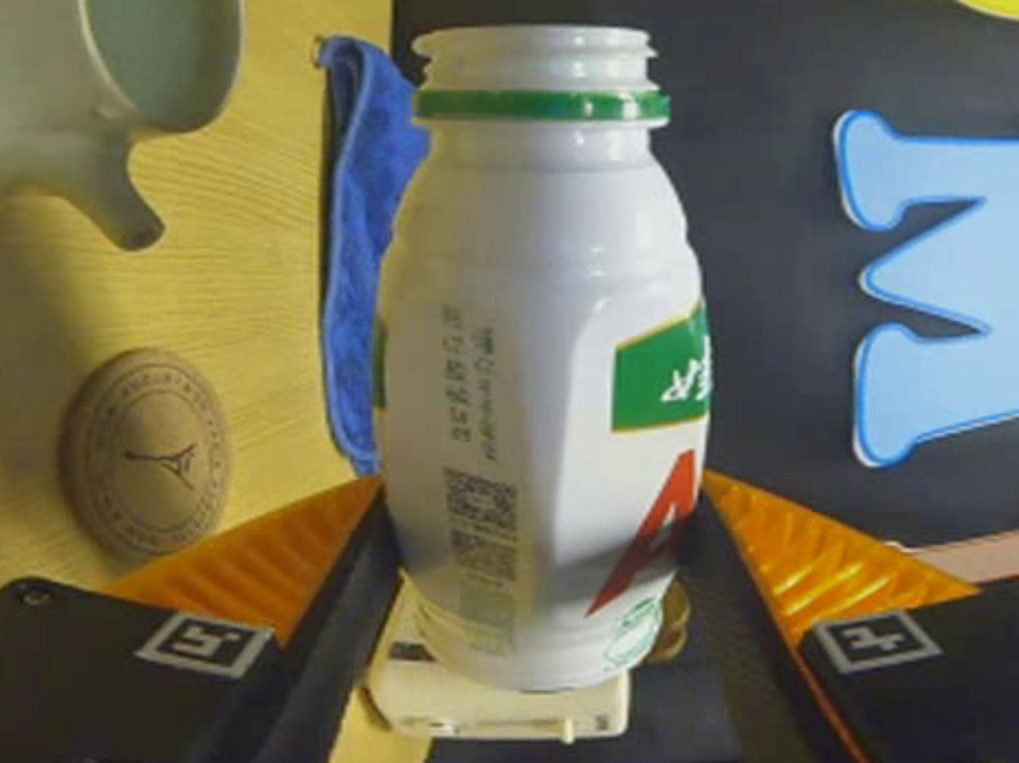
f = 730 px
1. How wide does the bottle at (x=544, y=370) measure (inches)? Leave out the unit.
2.0
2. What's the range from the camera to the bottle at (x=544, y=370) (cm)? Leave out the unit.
9.8
